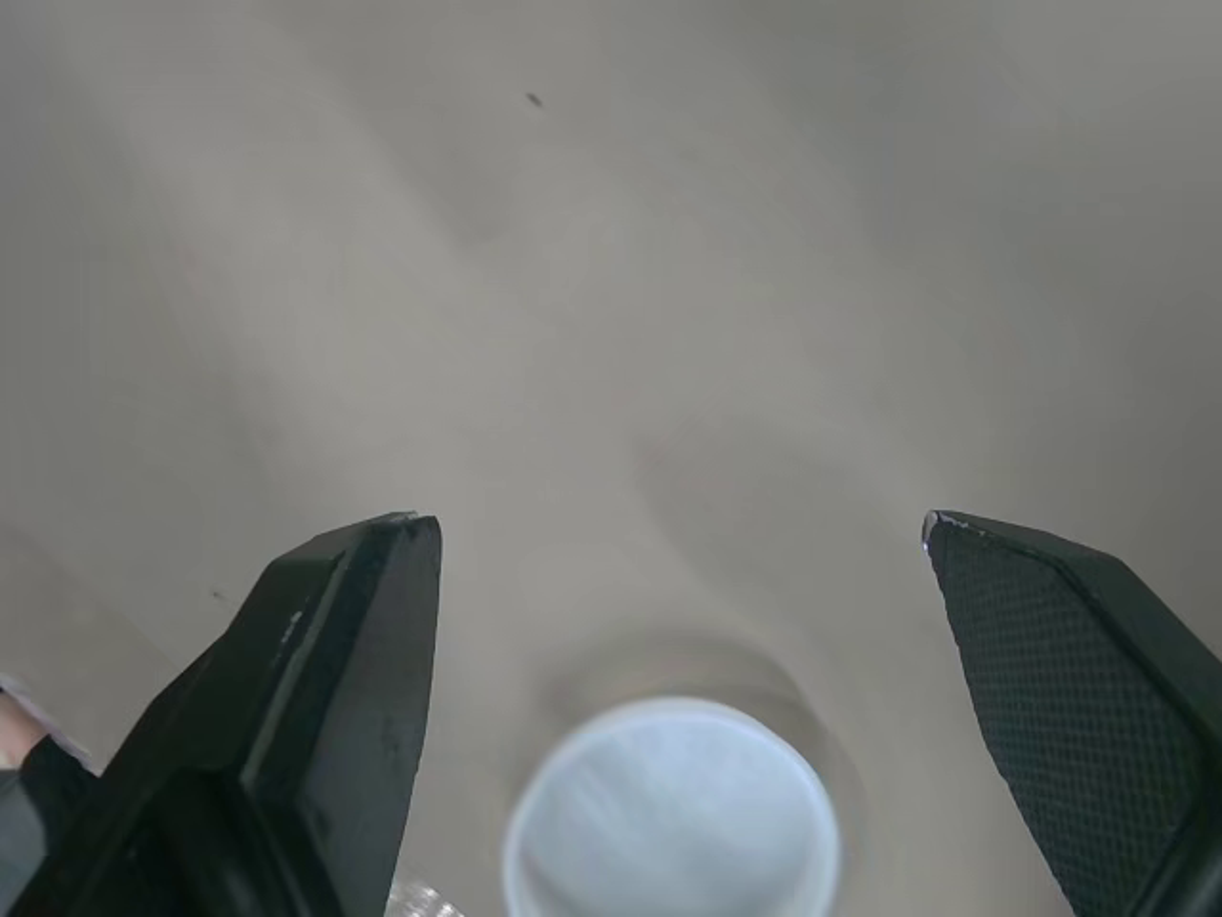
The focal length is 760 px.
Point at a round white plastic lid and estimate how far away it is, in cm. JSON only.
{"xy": [673, 812], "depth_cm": 16.1}
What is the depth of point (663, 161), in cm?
14.9
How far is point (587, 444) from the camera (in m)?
0.15
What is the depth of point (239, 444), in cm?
15.4
